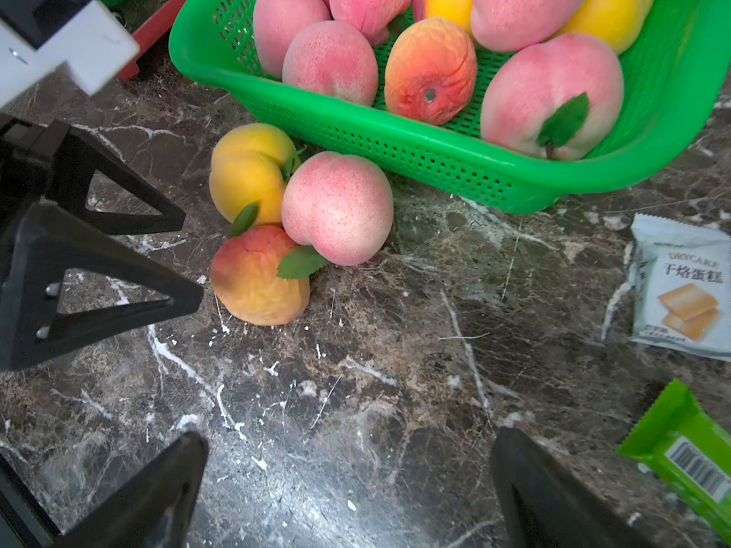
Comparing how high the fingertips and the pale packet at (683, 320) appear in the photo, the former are lower.
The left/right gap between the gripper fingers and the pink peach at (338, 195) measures 1 centimetre left.
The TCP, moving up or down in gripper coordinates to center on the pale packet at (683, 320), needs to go 2 centimetres down.
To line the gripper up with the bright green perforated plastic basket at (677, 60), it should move 17 centimetres right and 11 centimetres up.
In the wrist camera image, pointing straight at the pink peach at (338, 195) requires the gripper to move up.
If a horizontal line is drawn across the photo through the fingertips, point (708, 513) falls below it.
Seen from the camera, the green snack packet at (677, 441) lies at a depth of 17 centimetres.
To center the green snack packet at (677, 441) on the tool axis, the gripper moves 18 centimetres right and 7 centimetres down.
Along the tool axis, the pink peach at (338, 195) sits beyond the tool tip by 14 centimetres.
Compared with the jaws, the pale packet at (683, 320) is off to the right.
